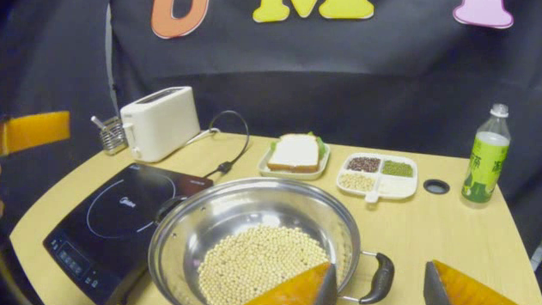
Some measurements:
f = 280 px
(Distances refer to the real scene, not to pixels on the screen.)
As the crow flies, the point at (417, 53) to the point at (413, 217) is 19.4 inches.
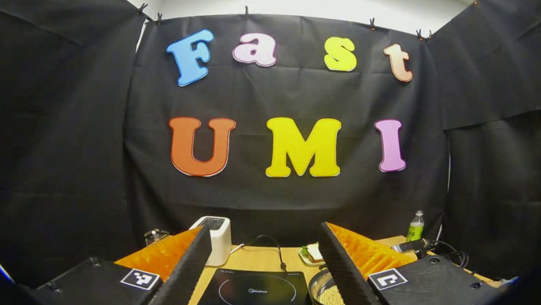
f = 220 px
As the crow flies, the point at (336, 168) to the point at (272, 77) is 22.6 inches.
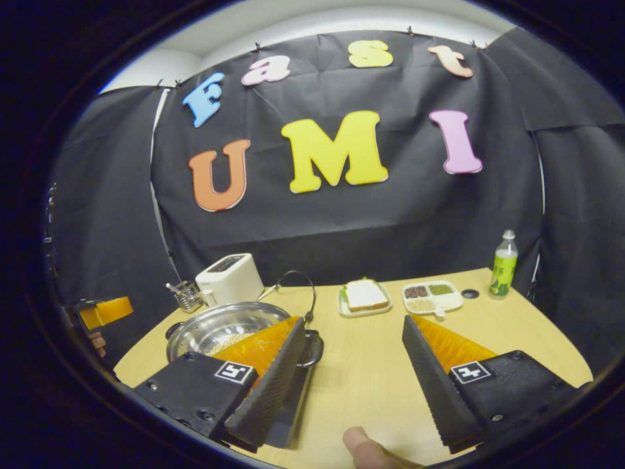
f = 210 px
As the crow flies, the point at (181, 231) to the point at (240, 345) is 37.5 inches.
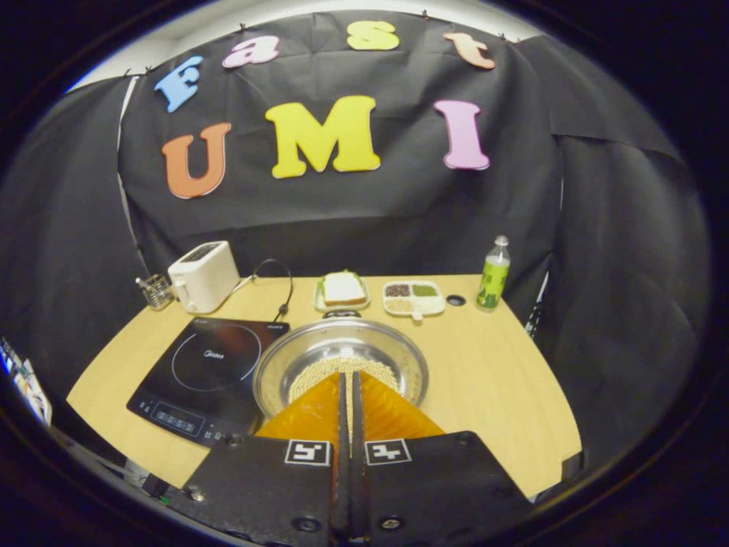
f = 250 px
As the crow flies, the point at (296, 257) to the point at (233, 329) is 17.7 inches.
